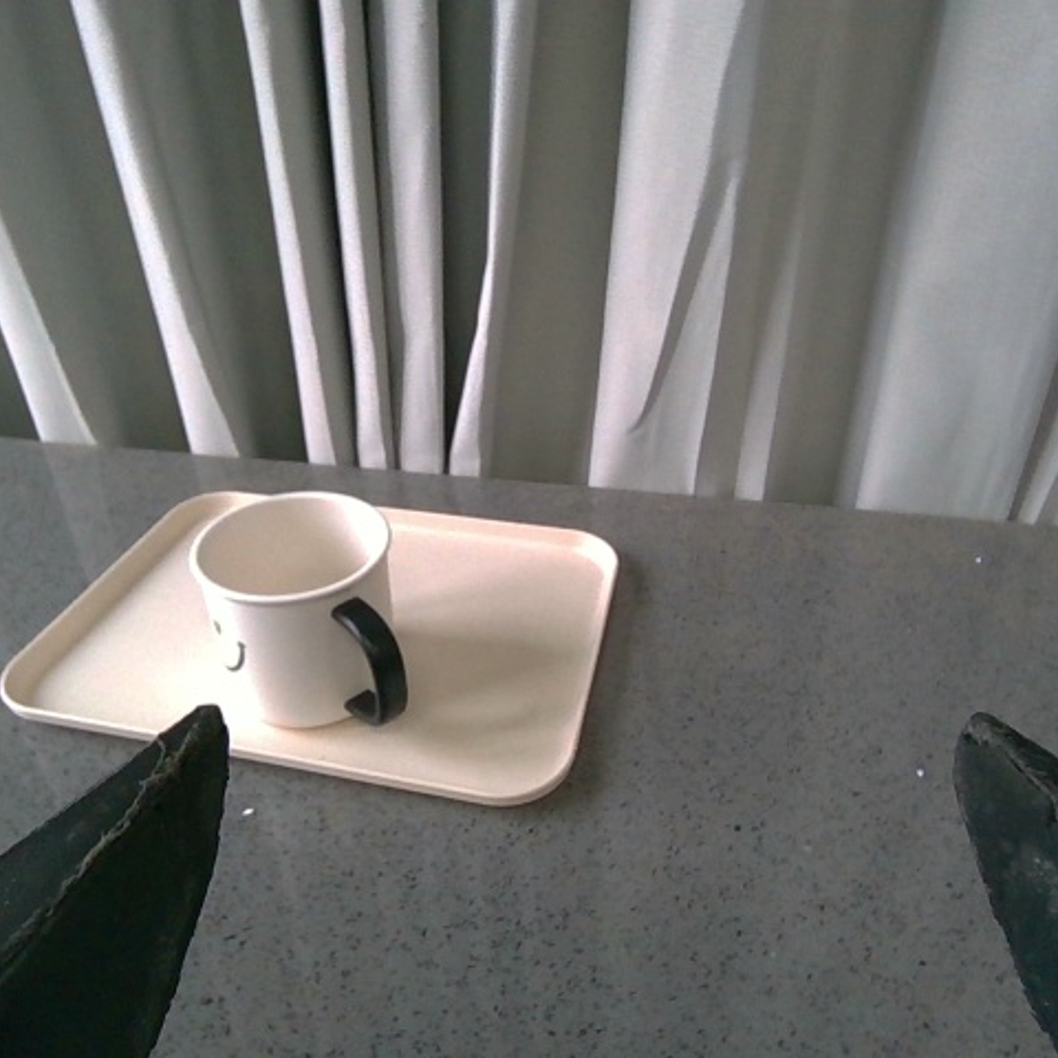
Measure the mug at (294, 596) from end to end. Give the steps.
True size ≈ 11.8 cm
Edges: (283, 494), (310, 726)
Size in the image = sqrt((310 - 283)^2 + (726 - 494)^2) = 234 px
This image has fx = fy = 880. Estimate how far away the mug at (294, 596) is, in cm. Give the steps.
Depth = focal length * true size / size in the image = 880 * 11.8 / 234 = 44.4 cm
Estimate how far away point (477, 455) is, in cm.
64.3
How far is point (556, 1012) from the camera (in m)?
0.313
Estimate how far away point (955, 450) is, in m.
0.562
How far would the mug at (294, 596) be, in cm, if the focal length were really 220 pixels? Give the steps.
Depth = focal length * true size / size in the image = 220 * 11.8 / 234 = 11.1 cm
